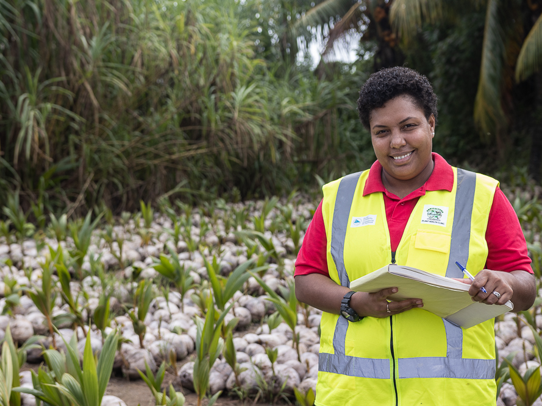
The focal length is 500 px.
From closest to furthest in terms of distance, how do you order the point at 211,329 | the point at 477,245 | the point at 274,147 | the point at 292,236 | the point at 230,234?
1. the point at 477,245
2. the point at 211,329
3. the point at 292,236
4. the point at 230,234
5. the point at 274,147

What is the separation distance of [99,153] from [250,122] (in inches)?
61.2

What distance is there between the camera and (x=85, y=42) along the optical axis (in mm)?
4112

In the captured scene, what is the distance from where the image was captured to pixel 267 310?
8.67 ft

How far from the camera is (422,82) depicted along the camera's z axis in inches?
46.6

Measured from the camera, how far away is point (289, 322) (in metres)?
2.02

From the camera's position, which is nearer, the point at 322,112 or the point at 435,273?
the point at 435,273

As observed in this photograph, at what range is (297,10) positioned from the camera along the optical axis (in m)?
10.2

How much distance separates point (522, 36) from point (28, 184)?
6675 millimetres

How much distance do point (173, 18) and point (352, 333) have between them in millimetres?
5047

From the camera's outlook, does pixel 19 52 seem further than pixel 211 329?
Yes

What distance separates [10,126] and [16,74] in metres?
0.45

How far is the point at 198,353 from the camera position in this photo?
62.5 inches

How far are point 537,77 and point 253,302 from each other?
6.22m

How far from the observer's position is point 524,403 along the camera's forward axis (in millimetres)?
1502

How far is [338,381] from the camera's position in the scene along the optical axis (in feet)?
3.64

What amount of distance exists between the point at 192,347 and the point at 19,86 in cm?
311

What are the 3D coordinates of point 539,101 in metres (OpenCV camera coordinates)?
(3.80, -1.43, 6.98)

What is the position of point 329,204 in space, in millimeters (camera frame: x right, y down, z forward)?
(146, 5, 1232)

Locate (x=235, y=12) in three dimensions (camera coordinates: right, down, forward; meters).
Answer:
(-0.51, -2.74, 7.15)

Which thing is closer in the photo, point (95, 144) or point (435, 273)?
point (435, 273)

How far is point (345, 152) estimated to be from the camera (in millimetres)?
6637

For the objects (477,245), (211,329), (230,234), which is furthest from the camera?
(230,234)
